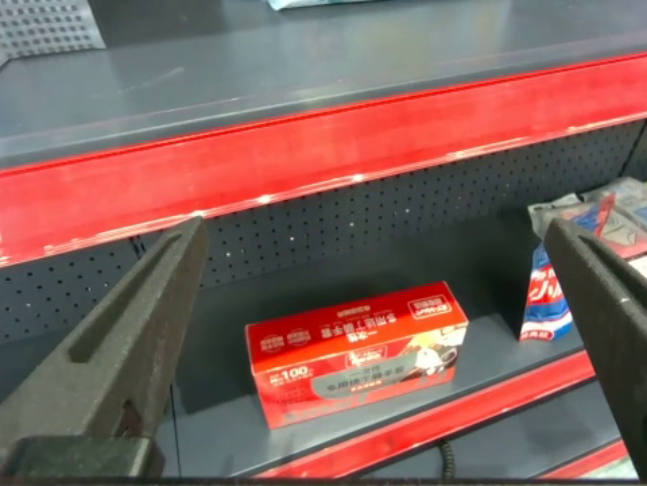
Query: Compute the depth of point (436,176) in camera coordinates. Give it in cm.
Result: 70.0 centimetres.
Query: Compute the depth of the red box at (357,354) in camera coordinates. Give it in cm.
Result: 46.0 centimetres.
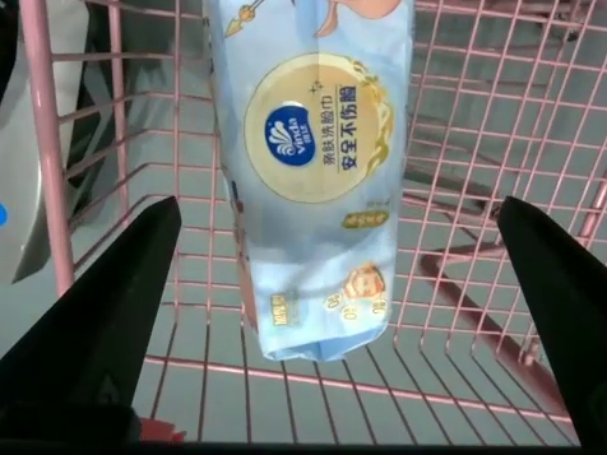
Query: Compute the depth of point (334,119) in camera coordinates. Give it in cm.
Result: 15.8 centimetres.
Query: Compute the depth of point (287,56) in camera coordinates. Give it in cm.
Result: 14.7 centimetres.
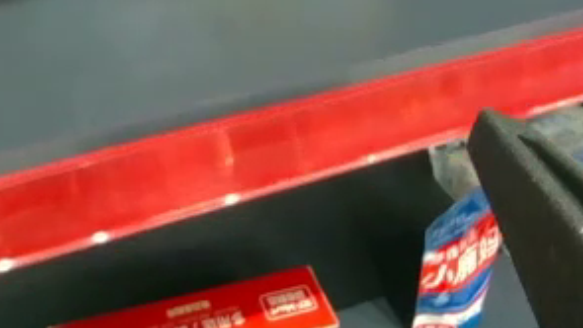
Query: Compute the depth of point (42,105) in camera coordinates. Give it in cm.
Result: 27.0 centimetres.
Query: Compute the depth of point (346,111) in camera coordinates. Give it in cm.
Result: 30.8 centimetres.
